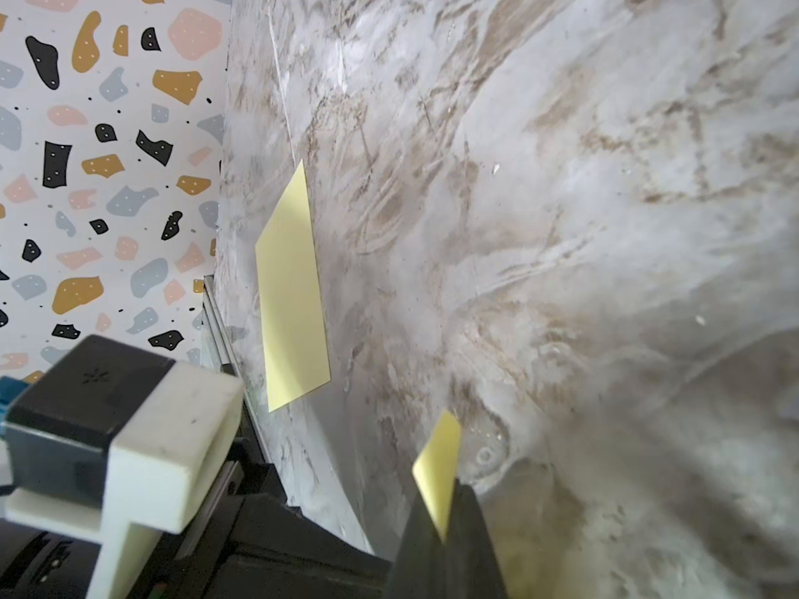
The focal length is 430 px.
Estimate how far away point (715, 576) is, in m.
0.091
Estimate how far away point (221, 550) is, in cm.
15.3
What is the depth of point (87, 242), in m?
0.564
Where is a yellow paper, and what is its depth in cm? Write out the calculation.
Position in the image: (291, 310)
Endpoints: (282, 194), (299, 397)
Apparent size = √((299 − 282)² + (397 − 194)²) = 204 px
True size ≈ 14.5 cm
Depth = focal length × true size / apparent size = 430 × 14.5 / 204 = 30.6 cm
